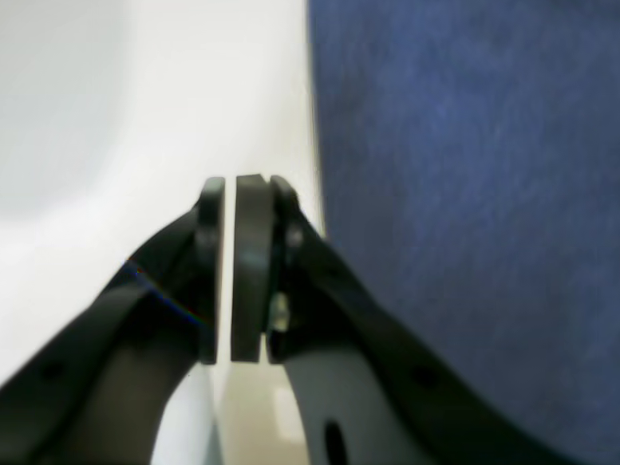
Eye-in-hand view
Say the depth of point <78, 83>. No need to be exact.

17 cm

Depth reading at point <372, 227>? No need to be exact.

18 cm

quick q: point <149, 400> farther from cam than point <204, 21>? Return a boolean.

False

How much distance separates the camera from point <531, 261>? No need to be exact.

20 cm

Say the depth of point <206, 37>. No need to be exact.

20 cm

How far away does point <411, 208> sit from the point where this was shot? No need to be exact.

19 cm

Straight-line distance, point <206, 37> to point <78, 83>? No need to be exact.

6 cm

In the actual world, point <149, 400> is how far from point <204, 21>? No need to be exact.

18 cm

